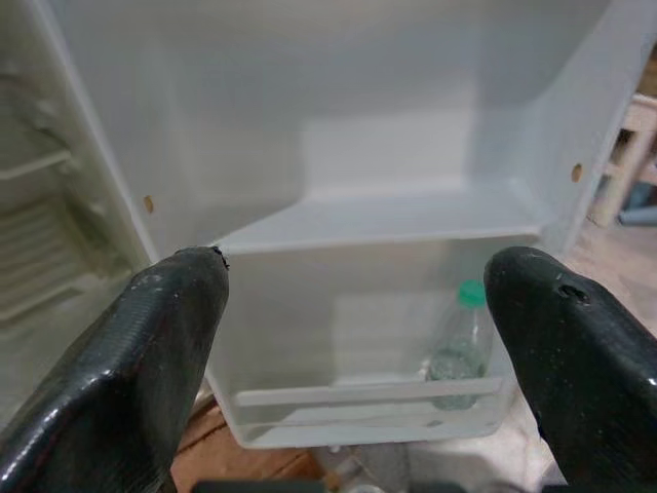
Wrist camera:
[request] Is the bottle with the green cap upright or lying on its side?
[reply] Upright
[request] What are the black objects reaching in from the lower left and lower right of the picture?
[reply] They are the two fingers of a gripper.
[request] How far off is point (361, 110) from the bottle located at (457, 350)? Report lengths in inches. No need to be exact.
[reply] ~13in.
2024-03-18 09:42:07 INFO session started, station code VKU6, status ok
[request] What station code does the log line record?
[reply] VKU6
[request] How far back from the lens is the bottle located at (457, 350)? Report lengths in inches. No need to be exact.
[reply] ~20in.
[request] How far off is point (266, 248) from whoever took this picture? Report lengths in inches. No need to be exact.
[reply] ~15in.
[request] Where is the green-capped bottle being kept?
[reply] In a refrigerator door shelf
[request] what depth is point (348, 33) at
Report lengths in inches. No need to be exact.
[reply] ~12in.
